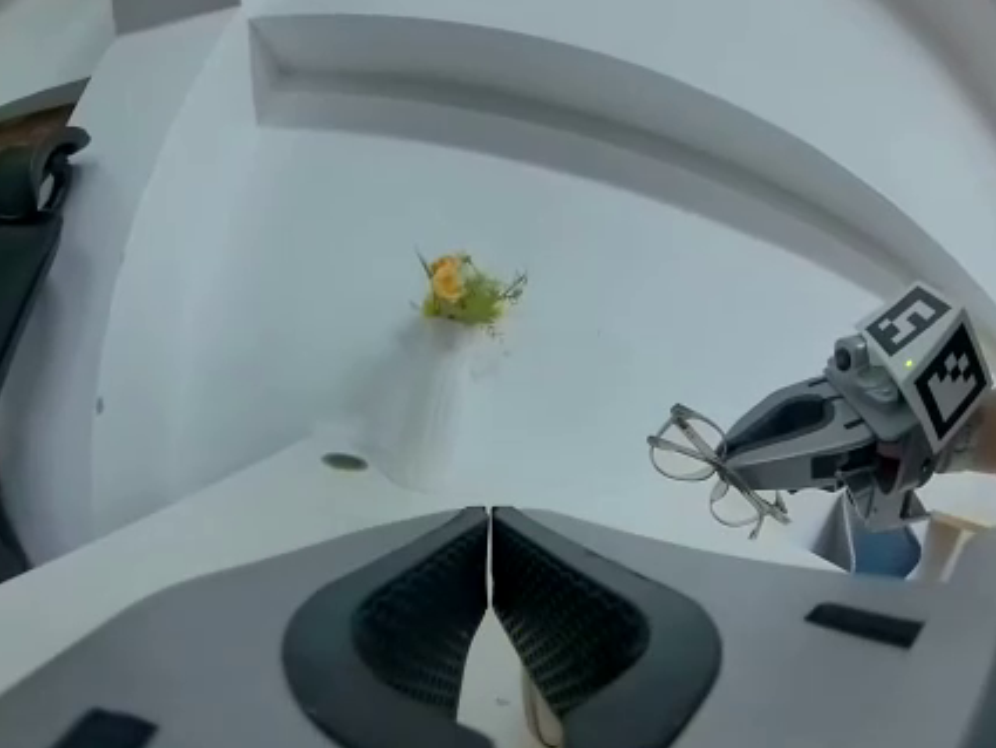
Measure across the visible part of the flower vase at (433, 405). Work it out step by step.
Real size ≈ 8.9 cm
Opposite edges: (401, 396), (462, 413)
Size in the image = √((462 - 401)² + (413 - 396)²) = 63 px
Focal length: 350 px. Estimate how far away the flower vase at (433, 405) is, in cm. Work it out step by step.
Distance from the camera = focal length × real size / size in the image = 350 × 8.9 / 63 = 49.4 cm
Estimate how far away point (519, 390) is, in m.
0.61
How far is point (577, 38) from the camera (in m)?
0.50
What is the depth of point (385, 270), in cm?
61.1
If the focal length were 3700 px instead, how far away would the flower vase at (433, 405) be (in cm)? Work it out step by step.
Distance from the camera = focal length × real size / size in the image = 3700 × 8.9 / 63 = 522.7 cm
